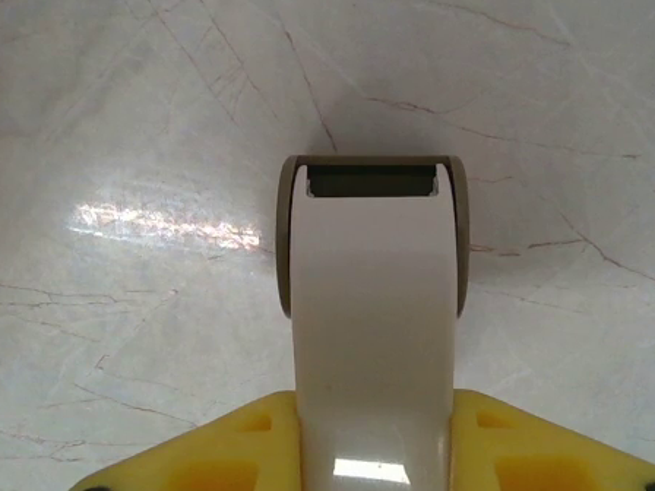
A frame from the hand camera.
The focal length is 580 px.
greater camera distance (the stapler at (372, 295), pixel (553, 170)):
pixel (553, 170)
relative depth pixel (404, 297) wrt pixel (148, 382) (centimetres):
-5.4
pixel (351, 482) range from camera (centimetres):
8.4
